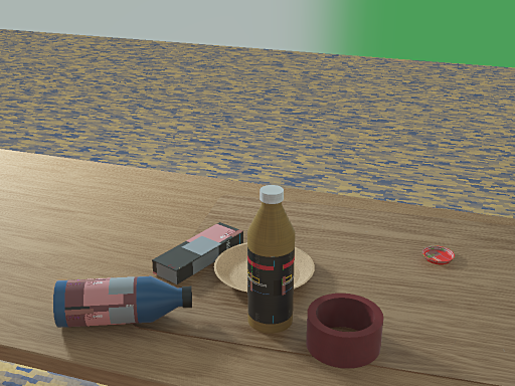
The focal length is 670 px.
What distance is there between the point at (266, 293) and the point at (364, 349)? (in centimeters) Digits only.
14.6

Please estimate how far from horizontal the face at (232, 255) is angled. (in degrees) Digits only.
35

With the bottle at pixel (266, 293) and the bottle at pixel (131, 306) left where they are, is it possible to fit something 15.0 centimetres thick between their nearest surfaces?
No

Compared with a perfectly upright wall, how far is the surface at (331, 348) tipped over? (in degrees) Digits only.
0

